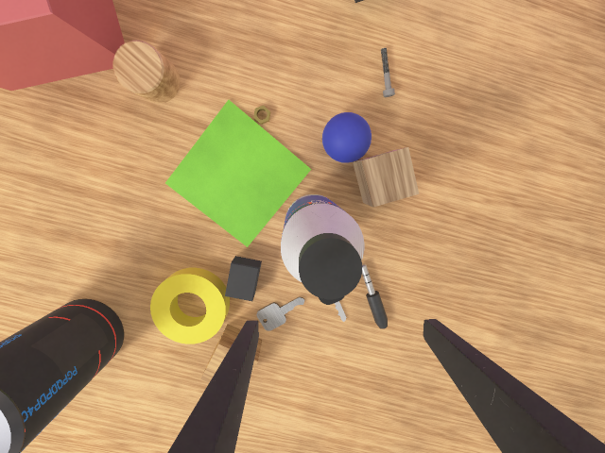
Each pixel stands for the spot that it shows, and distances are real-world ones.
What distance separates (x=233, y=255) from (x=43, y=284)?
176 mm

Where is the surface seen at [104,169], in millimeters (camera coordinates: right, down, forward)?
(-173, -50, 281)

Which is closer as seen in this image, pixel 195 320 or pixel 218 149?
pixel 218 149

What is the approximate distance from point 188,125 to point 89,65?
83 mm

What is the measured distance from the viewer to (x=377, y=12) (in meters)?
0.266

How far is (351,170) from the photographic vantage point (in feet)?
0.940

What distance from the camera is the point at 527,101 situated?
28.0cm

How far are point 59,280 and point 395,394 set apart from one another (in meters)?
0.341

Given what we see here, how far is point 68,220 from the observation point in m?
0.288

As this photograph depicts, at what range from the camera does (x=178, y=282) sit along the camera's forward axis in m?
0.280

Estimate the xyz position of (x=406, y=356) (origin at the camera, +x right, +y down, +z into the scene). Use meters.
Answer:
(0.103, 0.128, 0.318)

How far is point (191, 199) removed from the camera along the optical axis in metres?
0.285

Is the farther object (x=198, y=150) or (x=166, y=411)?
(x=166, y=411)

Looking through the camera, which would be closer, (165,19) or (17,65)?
(17,65)

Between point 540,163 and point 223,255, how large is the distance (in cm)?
29.8

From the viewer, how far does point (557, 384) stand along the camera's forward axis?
0.328 meters

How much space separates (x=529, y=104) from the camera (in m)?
0.281
